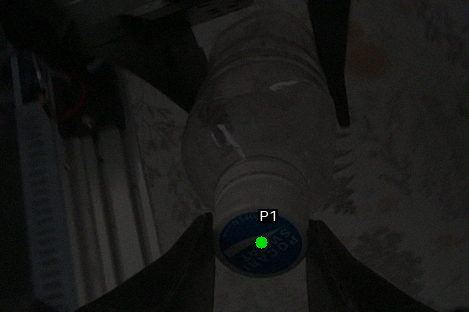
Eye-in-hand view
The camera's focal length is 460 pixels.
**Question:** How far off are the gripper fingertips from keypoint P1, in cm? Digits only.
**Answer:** 3.1

